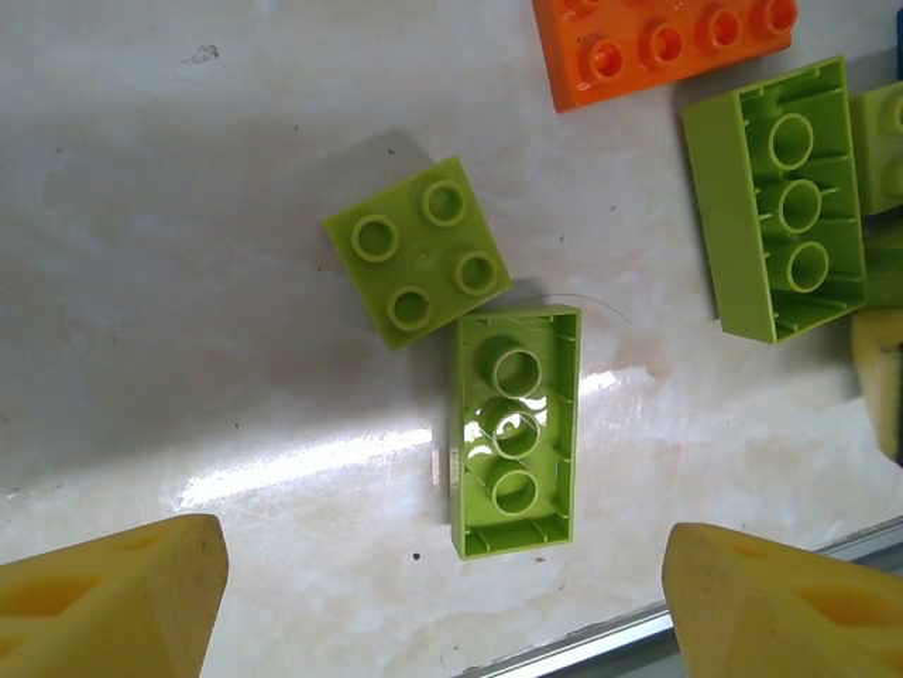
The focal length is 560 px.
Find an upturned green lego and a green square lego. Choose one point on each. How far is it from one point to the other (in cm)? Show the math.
Upturned green lego: pixel (515, 431), depth ≈ 14.1 cm
Green square lego: pixel (418, 250), depth ≈ 11.7 cm
Difference across the image ≈ 4.8 cm
Depth difference = 14.1 - 11.7 = 2.4 cm
Total distance = sqrt(difference across the image^2 + depth difference^2) = sqrt(4.8^2 + 2.4^2) = 5.4 cm
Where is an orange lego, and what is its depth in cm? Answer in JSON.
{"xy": [663, 43], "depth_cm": 13.2}
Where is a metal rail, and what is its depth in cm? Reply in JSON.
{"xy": [621, 643], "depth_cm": 17.9}
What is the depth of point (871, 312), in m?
0.155
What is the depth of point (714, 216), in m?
0.148
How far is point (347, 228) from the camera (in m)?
0.113
